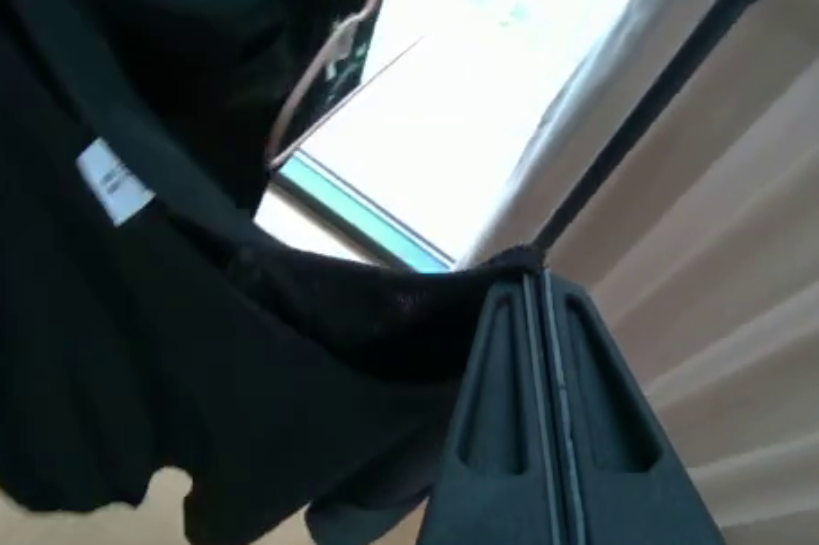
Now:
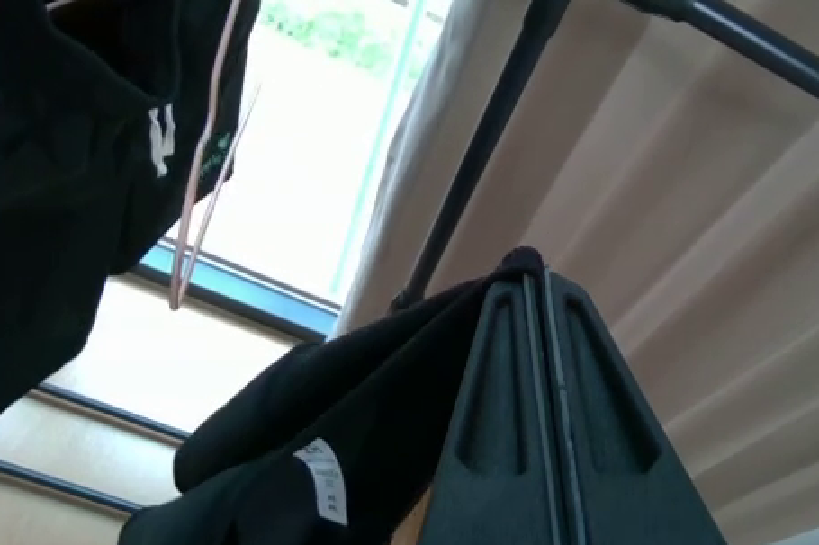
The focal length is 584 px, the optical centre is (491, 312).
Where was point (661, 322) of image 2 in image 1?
[780, 347]
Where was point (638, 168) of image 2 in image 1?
[801, 176]
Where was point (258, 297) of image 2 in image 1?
[384, 232]
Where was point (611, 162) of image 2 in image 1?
[773, 164]
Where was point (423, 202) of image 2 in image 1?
[567, 166]
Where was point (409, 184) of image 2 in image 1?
[558, 145]
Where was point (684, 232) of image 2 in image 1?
out of view
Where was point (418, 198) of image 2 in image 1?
[563, 162]
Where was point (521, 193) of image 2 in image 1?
[668, 178]
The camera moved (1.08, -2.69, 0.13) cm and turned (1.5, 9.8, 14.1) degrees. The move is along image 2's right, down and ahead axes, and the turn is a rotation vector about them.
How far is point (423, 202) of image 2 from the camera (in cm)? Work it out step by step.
Same point in image 1: (567, 166)
Lens distortion: small
Without the rotation = (567, 166) rotated by (-1.5, -9.8, -14.1) degrees = (432, 181)
Shift in y = 181 - 202 = -21 px
Pixels from centre = 181 - 312 = -131 px
Depth = (focal length · move down - pixels from centre · move ahead) / shift = (584 · (-2.69) - (-131) · 0.13) / (-21) = (-1570.96 - (-17.03)) / (-21) = -1553.93 / (-21) = 74.0 cm
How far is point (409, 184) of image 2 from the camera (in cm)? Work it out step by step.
Same point in image 1: (558, 145)
Lens distortion: small
Without the rotation = (558, 145) rotated by (-1.5, -9.8, -14.1) degrees = (418, 162)
Shift in y = 162 - 184 = -22 px
Pixels from centre = 162 - 312 = -150 px
Depth = (focal length · move down - pixels from centre · move ahead) / shift = (584 · (-2.69) - (-150) · 0.13) / (-22) = (-1570.96 - (-19.5)) / (-22) = -1551.46 / (-22) = 70.5 cm
